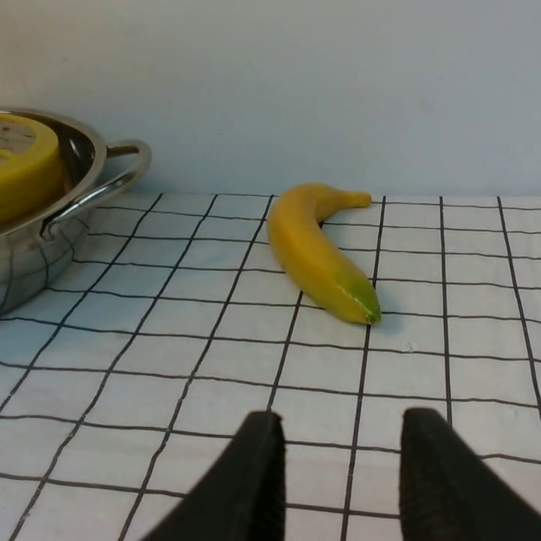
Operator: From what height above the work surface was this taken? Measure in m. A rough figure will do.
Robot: It's 0.26 metres up.
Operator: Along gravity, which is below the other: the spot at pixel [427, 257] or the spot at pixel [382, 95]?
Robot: The spot at pixel [427, 257] is lower.
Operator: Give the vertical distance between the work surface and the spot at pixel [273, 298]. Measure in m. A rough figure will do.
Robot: It's 0.00 metres up.
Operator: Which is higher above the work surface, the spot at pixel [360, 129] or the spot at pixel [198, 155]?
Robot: The spot at pixel [360, 129] is higher.
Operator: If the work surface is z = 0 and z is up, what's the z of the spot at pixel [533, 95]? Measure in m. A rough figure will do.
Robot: It's 0.09 metres up.
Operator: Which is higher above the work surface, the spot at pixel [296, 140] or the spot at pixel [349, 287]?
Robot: The spot at pixel [296, 140] is higher.
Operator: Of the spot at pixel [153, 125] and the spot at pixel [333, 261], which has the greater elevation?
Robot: The spot at pixel [153, 125] is higher.
